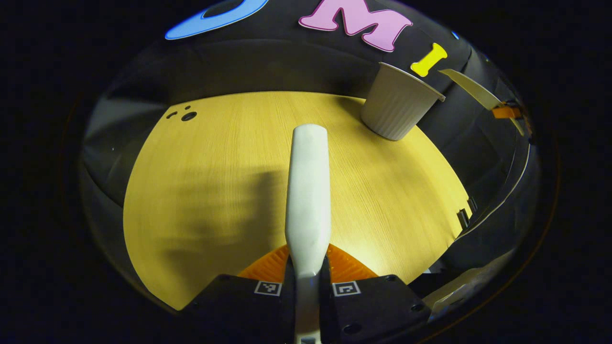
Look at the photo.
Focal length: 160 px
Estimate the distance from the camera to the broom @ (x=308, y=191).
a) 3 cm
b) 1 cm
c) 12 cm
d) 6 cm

c)

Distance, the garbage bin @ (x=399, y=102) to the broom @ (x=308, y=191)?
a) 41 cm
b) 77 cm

a)

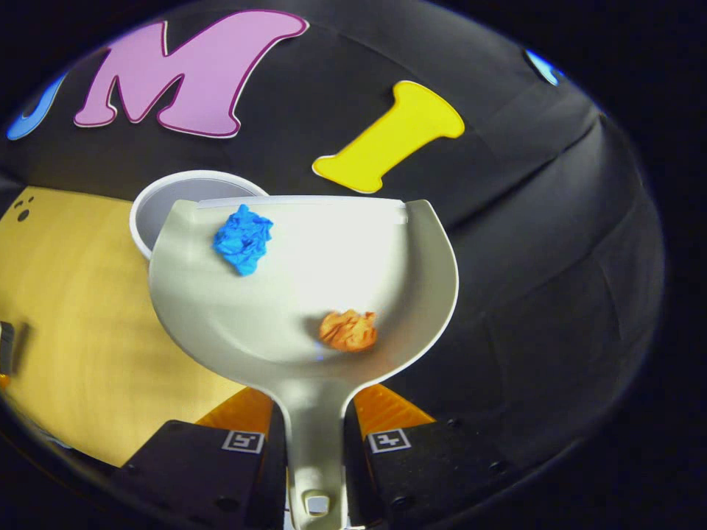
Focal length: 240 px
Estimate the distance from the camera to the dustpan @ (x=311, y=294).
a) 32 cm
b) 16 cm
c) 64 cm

b)

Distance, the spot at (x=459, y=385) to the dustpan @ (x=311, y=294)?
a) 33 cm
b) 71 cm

b)

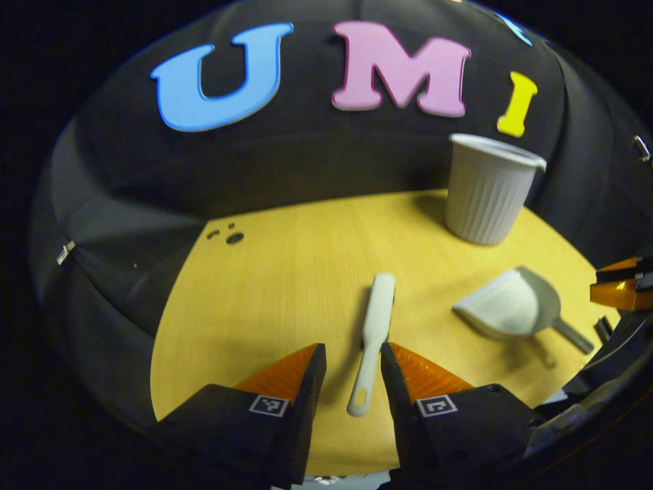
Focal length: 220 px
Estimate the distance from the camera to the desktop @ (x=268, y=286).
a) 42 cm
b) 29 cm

a)

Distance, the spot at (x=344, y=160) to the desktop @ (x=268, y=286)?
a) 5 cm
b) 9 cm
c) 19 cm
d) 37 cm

d)

